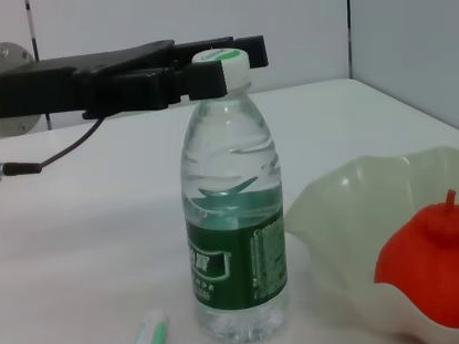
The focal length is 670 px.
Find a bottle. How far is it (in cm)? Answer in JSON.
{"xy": [230, 174], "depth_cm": 38.8}
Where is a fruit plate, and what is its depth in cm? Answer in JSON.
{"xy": [348, 212], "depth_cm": 50.8}
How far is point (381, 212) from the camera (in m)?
0.52
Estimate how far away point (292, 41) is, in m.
0.91
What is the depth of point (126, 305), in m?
0.46
